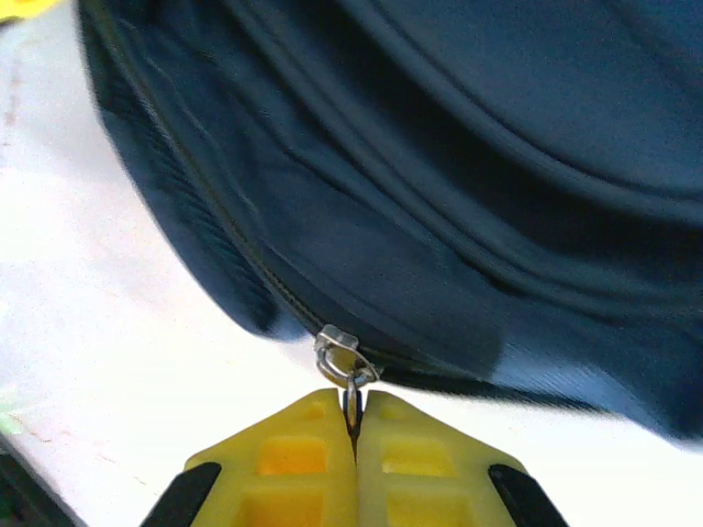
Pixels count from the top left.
- Out of point x=87, y=374 and point x=452, y=421, which is closer in? Reply in plain English.
- Between point x=87, y=374 and point x=452, y=421, the one closer to the camera is point x=452, y=421.
- Measured from the camera, is point x=559, y=479 farther than point x=307, y=389?
- no
- Does point x=146, y=147 lie beyond 30 cm of the camera?
- no
- Guess how far point x=97, y=178 is from the lens. Use centimetres. Reply in plain English.
- Relative to the camera, point x=97, y=178 sits at a depth of 24 cm.
